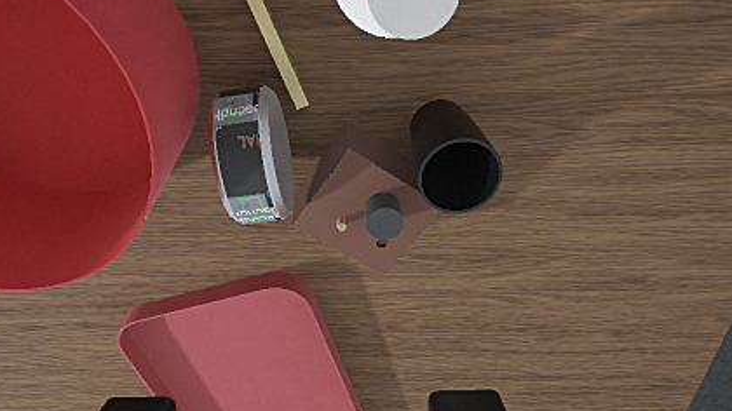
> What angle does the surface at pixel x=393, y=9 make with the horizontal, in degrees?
0
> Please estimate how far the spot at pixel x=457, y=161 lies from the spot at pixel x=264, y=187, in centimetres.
14.2
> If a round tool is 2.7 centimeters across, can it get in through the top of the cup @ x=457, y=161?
Yes.
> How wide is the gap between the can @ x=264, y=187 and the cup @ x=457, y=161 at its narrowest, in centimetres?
8.1
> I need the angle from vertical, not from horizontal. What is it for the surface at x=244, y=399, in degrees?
90
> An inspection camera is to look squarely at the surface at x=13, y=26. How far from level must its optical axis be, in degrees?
90
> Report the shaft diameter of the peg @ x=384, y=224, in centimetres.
2.4
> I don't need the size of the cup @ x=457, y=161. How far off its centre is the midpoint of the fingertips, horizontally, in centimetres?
9.7
